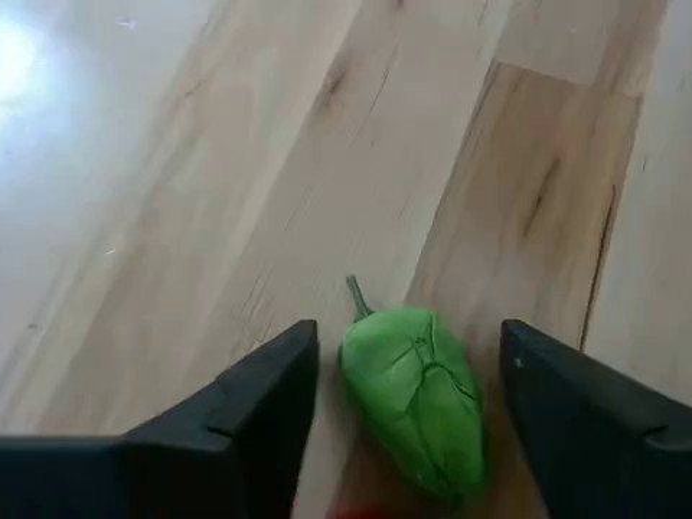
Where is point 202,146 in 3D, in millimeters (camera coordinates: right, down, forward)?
(-40, -32, 134)

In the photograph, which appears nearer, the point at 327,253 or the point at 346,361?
the point at 346,361

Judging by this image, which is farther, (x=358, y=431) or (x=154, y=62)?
(x=154, y=62)

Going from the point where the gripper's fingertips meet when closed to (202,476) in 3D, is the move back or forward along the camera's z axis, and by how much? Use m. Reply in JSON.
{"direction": "back", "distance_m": 0.060}

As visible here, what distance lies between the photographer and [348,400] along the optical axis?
0.355 ft

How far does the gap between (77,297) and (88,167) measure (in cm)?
3.8

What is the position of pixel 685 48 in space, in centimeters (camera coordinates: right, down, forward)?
(9.8, -6.1, 12.9)

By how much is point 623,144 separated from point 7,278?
0.167 meters

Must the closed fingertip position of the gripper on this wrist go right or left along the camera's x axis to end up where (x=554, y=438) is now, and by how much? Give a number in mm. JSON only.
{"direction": "right", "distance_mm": 20}

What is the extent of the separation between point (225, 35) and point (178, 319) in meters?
0.088

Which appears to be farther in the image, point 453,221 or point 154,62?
point 154,62

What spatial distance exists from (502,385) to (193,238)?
8.6 centimetres

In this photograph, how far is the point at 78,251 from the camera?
0.127 m

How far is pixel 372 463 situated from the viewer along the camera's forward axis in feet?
0.340

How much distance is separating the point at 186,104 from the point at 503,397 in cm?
11.8

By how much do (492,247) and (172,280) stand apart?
8.2 cm

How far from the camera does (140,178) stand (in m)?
0.132

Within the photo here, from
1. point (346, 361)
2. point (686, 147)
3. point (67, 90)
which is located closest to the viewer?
point (346, 361)

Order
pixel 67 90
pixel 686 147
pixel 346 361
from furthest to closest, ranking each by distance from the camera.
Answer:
pixel 67 90, pixel 686 147, pixel 346 361

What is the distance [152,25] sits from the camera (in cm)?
14.9

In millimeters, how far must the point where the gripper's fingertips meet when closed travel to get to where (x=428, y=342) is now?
15

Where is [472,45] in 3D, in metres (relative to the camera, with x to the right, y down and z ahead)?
(0.037, -0.063, 0.136)

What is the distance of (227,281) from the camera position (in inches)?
4.74

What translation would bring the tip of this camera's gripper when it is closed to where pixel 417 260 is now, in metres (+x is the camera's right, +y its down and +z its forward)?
(0.002, -0.020, 0.008)

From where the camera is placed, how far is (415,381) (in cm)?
9.0

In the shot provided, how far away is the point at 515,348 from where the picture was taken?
93 millimetres

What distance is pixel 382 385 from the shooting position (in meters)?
0.091
